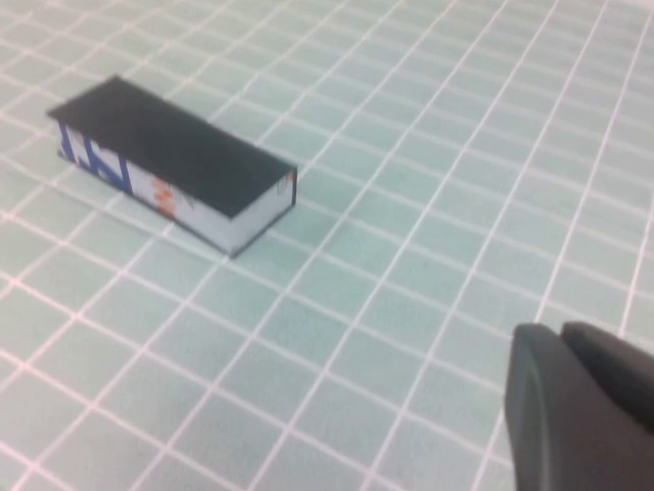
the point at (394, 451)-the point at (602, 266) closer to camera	the point at (394, 451)
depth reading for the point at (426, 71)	590mm
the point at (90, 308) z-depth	378mm
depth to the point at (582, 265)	426mm
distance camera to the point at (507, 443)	332mm
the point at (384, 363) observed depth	362mm
